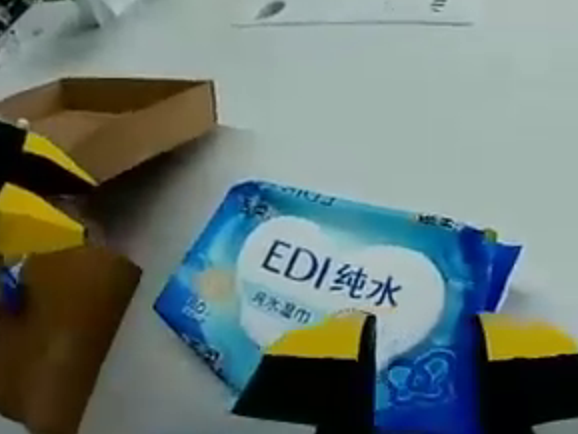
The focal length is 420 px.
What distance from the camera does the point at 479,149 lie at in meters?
0.253

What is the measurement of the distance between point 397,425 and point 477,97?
234 millimetres

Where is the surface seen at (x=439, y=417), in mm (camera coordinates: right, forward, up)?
(54, 155, -86)

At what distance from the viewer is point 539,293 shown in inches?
7.49

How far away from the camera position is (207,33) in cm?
50.9

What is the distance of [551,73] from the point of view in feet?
0.853

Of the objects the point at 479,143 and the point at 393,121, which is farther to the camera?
the point at 393,121

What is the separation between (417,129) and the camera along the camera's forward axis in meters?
0.283

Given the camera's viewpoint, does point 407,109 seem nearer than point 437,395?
No

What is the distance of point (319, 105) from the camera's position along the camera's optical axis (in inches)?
13.35

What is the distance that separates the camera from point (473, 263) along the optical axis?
0.598ft

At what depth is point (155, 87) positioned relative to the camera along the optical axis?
37.9cm

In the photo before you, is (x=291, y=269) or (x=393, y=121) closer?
(x=291, y=269)

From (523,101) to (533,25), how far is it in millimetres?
104

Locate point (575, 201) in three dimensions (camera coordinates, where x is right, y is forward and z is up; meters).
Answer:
(0.164, 0.205, 0.004)

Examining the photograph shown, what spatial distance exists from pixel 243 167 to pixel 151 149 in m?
0.076

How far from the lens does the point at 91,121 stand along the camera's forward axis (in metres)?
0.440

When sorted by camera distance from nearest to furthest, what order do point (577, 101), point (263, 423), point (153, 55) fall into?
1. point (263, 423)
2. point (577, 101)
3. point (153, 55)

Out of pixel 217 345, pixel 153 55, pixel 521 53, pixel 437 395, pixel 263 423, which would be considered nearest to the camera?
pixel 263 423

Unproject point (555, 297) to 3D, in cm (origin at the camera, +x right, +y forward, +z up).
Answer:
(13.2, 18.5, -4.8)

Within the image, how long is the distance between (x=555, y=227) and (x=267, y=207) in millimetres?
167

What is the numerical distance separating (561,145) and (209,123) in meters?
0.273

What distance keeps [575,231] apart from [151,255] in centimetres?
29.4
